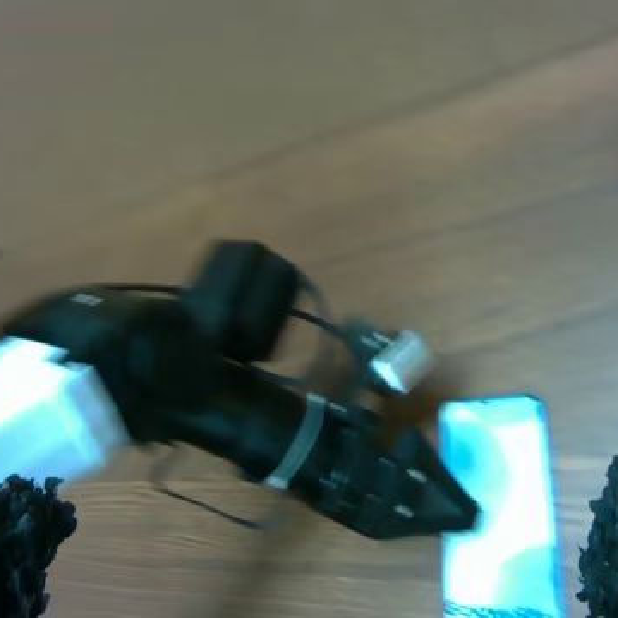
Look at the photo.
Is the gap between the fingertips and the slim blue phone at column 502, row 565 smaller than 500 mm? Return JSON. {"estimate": true}
